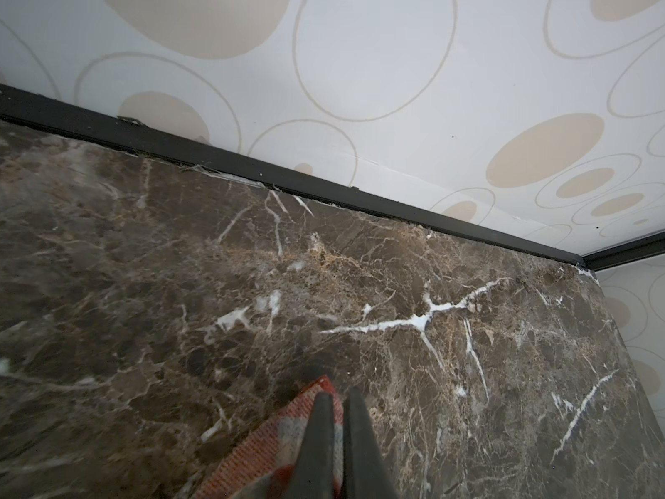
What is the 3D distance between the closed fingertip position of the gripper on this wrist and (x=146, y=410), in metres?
0.104

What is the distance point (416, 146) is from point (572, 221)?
0.351m

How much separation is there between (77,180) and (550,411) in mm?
456

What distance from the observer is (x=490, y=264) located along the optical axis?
13.55 inches

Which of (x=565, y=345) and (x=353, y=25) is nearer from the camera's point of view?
(x=353, y=25)

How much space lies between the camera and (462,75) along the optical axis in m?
0.203

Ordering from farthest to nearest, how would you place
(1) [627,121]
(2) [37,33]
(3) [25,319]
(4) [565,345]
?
(4) [565,345] → (1) [627,121] → (2) [37,33] → (3) [25,319]

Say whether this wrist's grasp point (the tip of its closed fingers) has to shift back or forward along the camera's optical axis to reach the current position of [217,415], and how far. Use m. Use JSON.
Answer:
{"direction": "forward", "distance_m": 0.058}

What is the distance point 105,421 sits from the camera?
5.11 inches

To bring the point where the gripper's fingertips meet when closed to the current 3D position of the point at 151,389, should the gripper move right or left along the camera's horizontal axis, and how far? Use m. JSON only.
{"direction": "left", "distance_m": 0.091}

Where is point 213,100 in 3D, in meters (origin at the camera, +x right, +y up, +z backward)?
(-0.084, 0.098, -0.199)

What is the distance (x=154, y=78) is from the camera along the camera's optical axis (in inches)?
7.16

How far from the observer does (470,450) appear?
22.9cm

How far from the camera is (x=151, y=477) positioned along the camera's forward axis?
131mm

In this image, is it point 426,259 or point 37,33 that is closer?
point 37,33

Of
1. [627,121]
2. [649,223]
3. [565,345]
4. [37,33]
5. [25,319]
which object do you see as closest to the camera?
[25,319]

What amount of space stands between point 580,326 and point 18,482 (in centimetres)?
57.9

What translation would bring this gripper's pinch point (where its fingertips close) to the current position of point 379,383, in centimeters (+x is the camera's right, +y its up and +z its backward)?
(3.4, -4.2, -11.4)

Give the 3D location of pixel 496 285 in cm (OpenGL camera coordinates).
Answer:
(19.8, -4.1, -33.4)

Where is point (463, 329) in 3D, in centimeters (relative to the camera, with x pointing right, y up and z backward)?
(13.1, -7.4, -27.7)

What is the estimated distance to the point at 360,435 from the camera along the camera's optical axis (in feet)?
0.238

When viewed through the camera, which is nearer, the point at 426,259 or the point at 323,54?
the point at 323,54

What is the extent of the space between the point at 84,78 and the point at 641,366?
85.6 cm

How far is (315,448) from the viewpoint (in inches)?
2.71

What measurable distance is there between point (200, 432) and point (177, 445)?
1.1cm

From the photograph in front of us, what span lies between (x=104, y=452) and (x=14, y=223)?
0.361 feet

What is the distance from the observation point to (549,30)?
0.178 m
